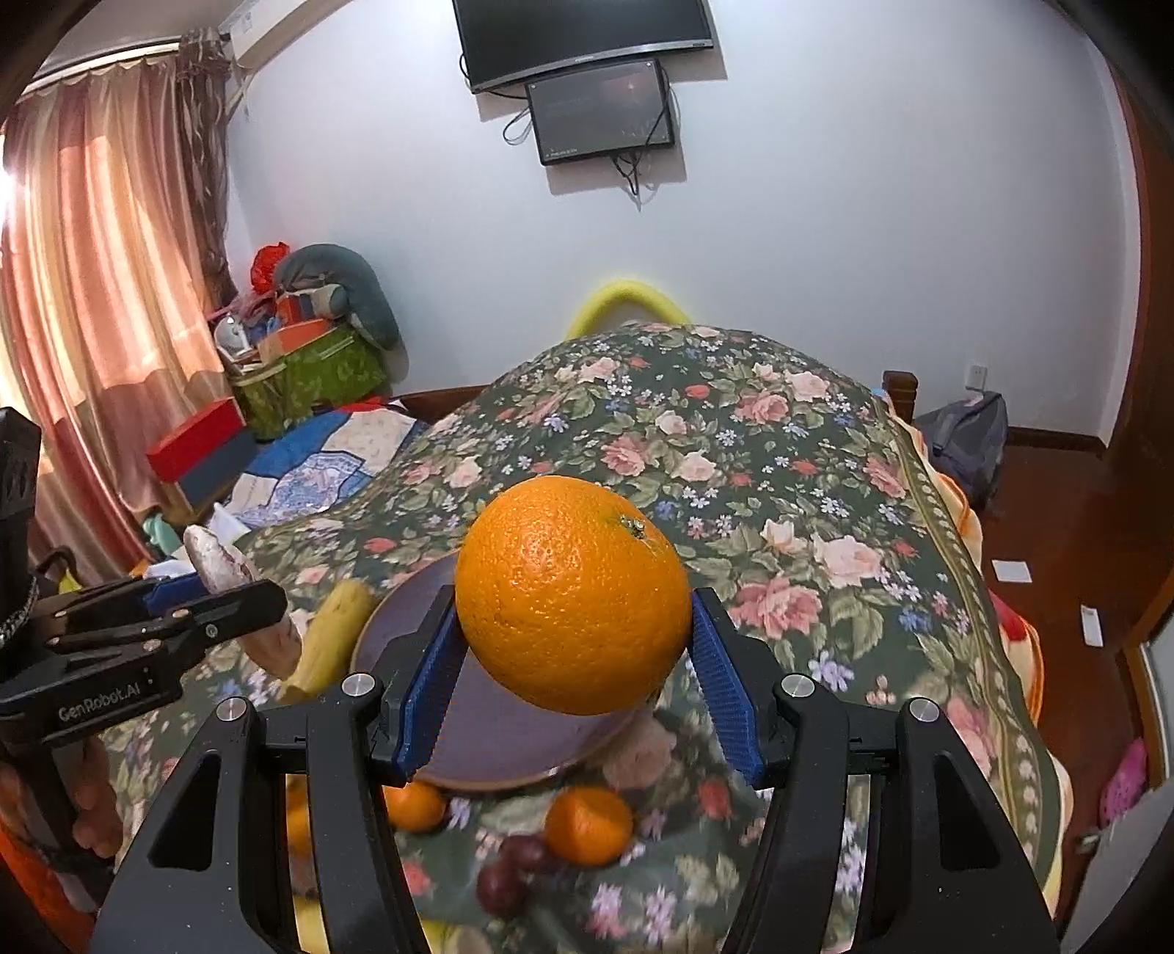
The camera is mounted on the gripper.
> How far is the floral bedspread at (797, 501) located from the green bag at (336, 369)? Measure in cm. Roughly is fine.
159 cm.
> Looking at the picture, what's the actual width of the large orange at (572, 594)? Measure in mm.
58 mm.
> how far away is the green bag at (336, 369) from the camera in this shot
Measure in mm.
1455 mm.
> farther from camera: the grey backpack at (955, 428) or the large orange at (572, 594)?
The grey backpack.
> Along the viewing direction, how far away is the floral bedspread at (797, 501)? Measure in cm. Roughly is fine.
34 cm.
